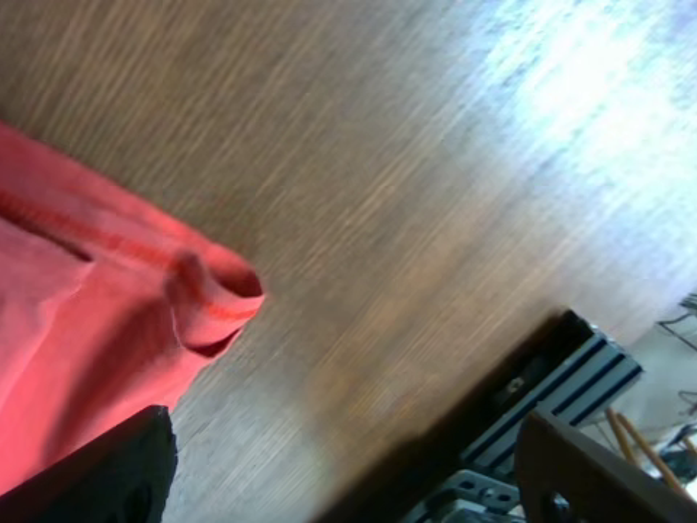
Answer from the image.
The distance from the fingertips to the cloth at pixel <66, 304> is 142 mm.
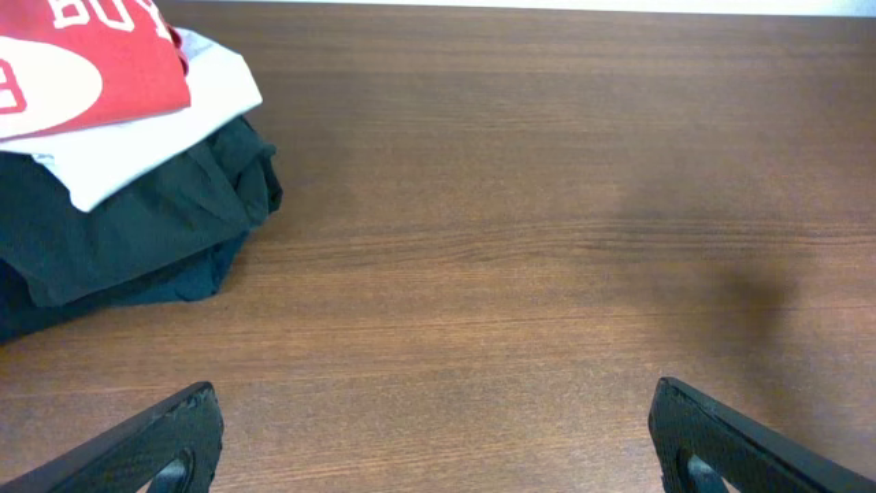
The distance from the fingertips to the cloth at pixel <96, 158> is 293 mm.
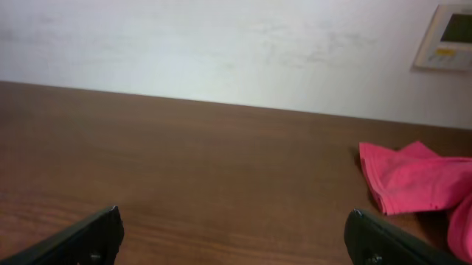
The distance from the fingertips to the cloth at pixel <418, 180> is 352 mm.
